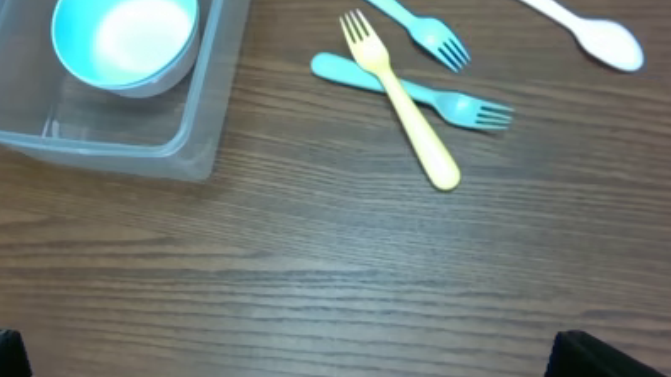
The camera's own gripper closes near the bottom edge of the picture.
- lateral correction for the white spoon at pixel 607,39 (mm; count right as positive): 246
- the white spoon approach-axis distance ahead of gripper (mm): 342
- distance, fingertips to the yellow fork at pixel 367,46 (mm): 373
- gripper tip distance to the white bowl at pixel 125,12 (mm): 442
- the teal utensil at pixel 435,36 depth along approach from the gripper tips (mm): 365
